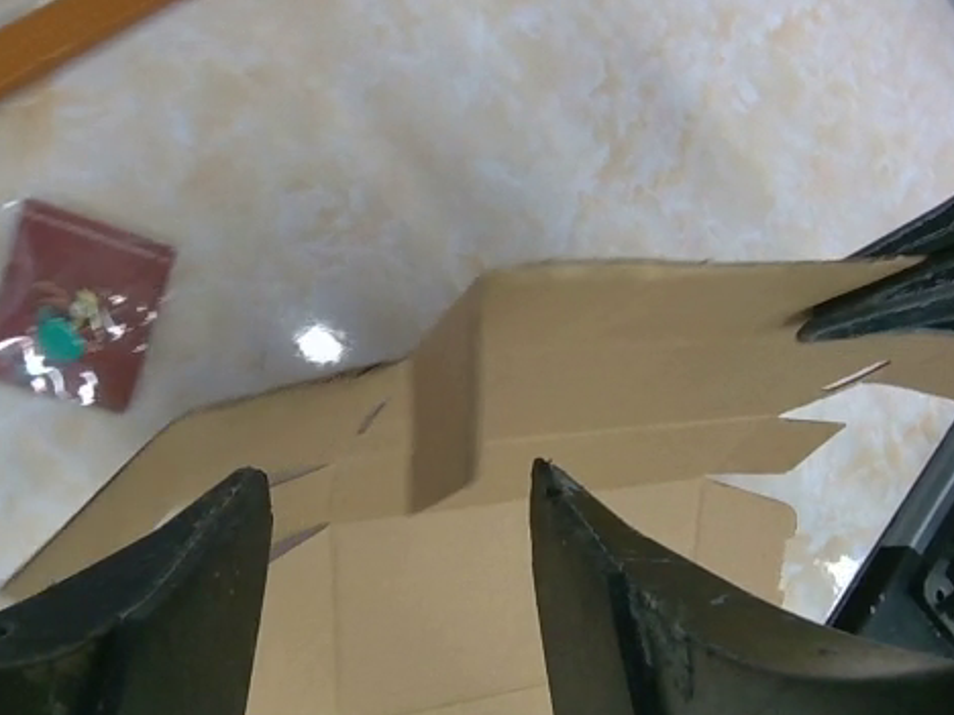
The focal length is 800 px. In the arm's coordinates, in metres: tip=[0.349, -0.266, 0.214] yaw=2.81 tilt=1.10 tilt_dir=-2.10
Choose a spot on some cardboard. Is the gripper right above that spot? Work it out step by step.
Cardboard: at (651, 377)
Where the gripper would land: (233, 516)
Offset right in the picture ≈ 0.094 m
Offset up in the picture ≈ 0.035 m
Picture right, in the arm's axes = (cos(yaw), sin(yaw)) = (cos(2.81), sin(2.81)) = (-0.946, 0.326)
Picture up, in the arm's axes = (-sin(yaw), cos(yaw)) = (-0.326, -0.946)
Move = offset right × picture right + offset up × picture up = 0.094 × (-0.946, 0.326) + 0.035 × (-0.326, -0.946) = (-0.100, -0.002) m
New position = tip + move = (0.349, -0.266) + (-0.100, -0.002) = (0.249, -0.268) m
Length of the move = √((-0.100)² + (-0.002)²) = 0.100 m
Lined up (within 0.02 m)? 0.100 ≥ 0.02, so no
